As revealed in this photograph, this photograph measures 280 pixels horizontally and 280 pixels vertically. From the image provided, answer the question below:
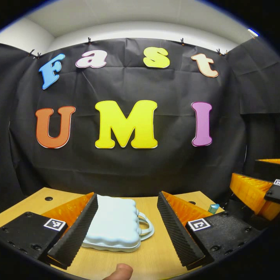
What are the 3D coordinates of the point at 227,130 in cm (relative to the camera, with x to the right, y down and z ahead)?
(57.6, -7.3, 66.3)

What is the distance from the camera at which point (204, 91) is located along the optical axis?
0.662 metres

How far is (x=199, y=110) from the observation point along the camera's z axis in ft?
2.148

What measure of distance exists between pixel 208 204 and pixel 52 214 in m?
0.700

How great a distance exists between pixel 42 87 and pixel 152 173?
986 millimetres

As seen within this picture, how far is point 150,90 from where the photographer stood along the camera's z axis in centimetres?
64.8

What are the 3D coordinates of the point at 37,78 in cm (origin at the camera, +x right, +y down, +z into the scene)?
(-76.3, -54.1, 57.5)

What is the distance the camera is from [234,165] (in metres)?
0.627

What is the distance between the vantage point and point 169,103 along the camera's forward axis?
65.5cm

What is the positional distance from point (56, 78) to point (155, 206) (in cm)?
108.8

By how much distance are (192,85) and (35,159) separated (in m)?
1.144

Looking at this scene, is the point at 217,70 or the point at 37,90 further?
the point at 217,70

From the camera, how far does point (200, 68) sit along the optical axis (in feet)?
2.158

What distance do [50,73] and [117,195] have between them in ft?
3.477

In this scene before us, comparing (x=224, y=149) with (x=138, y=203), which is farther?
(x=224, y=149)

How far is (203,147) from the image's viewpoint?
0.665m

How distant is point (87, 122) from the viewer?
2.059ft

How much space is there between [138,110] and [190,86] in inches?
15.21

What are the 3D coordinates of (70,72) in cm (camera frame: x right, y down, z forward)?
(-44.6, -51.5, 60.9)

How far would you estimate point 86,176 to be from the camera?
63.2 centimetres
